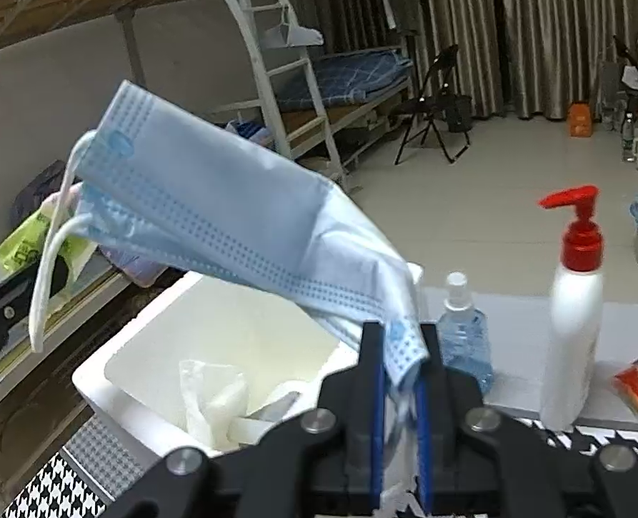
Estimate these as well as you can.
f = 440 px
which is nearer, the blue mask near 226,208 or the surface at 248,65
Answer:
the blue mask near 226,208
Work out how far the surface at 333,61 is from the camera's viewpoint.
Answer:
3.34 m
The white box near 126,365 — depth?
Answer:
0.26 m
